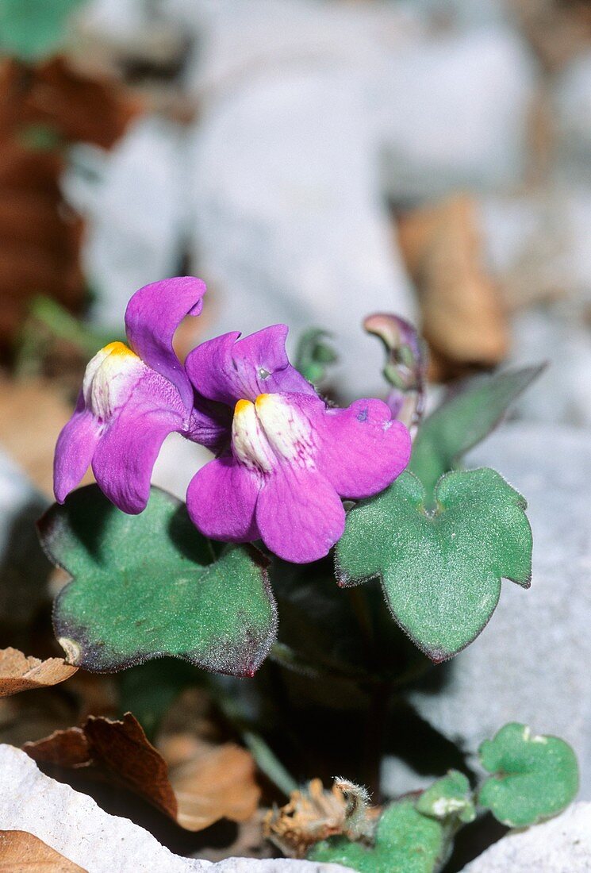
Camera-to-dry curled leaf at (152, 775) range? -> Approximately 5.3 inches.
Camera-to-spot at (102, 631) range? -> Approximately 5.1 inches.
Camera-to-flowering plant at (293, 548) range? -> Approximately 4.7 inches.
